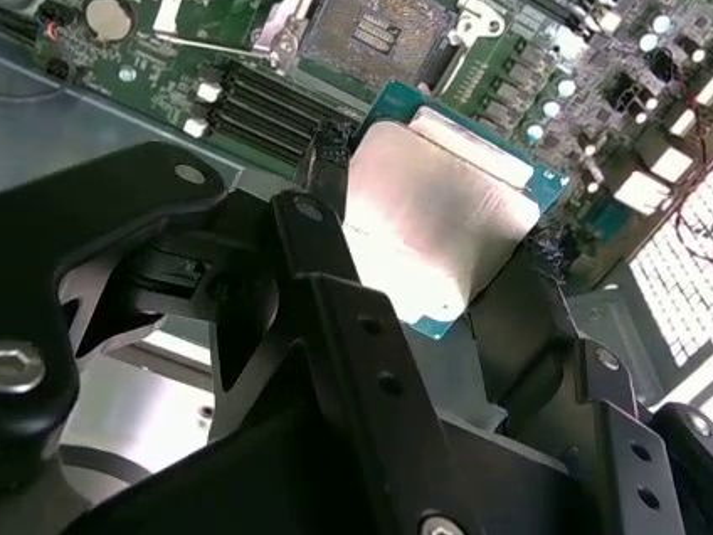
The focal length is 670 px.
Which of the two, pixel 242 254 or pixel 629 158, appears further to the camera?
pixel 629 158

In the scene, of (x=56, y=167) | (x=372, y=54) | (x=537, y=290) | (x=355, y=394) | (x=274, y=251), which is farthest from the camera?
(x=372, y=54)

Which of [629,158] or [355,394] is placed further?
[629,158]

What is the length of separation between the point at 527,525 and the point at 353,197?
83 millimetres

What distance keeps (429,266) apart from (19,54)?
0.276m

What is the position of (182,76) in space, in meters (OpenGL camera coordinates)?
(-0.085, 0.093, -0.328)

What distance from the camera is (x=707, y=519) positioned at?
0.324 ft

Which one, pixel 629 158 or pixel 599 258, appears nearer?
pixel 629 158

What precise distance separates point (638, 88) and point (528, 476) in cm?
27.9

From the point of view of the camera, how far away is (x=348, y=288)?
9.2 centimetres

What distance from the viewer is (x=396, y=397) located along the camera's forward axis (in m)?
0.077

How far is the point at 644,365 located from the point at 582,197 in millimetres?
106

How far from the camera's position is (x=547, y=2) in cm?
29.7

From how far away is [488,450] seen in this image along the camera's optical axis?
0.086 meters

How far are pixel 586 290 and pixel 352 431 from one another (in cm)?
31.0

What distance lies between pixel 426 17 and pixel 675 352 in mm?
185

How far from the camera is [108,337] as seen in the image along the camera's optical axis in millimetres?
105

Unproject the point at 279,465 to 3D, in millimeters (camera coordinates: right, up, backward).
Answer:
(-8, -21, -71)

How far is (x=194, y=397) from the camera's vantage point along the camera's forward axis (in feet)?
1.440

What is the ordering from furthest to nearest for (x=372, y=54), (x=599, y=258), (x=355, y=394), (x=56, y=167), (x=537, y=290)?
1. (x=599, y=258)
2. (x=372, y=54)
3. (x=56, y=167)
4. (x=537, y=290)
5. (x=355, y=394)

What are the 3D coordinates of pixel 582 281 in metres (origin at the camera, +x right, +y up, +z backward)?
(0.123, -0.008, -0.359)

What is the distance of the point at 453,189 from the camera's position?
0.142m

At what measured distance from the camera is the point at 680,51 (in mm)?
308
